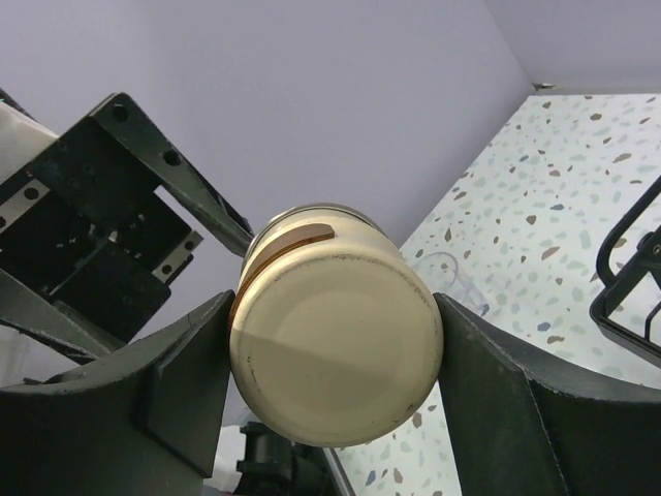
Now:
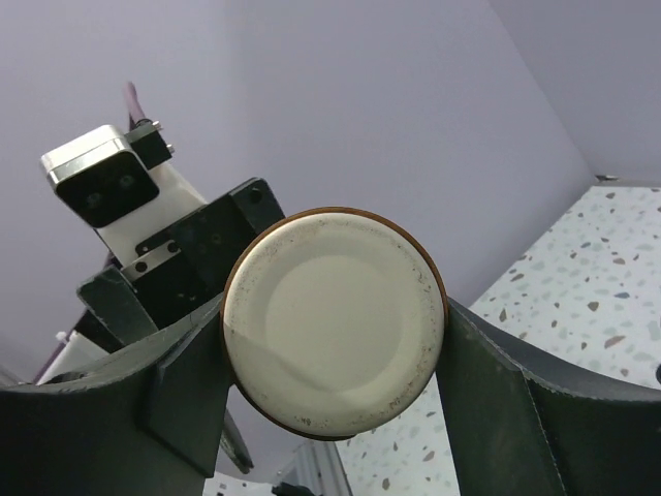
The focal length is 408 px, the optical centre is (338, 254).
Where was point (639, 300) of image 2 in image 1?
[573, 210]
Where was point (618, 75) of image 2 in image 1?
out of view
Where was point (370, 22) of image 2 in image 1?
out of view
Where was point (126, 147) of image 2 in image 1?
moved
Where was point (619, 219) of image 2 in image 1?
[554, 130]
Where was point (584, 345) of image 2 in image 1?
[523, 258]
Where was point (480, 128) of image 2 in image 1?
[417, 39]
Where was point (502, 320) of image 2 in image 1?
[447, 240]
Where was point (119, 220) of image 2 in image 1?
moved
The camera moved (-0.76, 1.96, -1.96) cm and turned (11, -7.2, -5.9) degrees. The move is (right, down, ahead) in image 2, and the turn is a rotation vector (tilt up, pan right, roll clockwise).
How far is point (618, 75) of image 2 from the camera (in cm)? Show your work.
Match in image 1: out of view, so can't triangulate
Depth ≈ 61.1 cm
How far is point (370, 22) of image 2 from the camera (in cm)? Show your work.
Match in image 1: out of view, so can't triangulate
Depth ≈ 67.6 cm
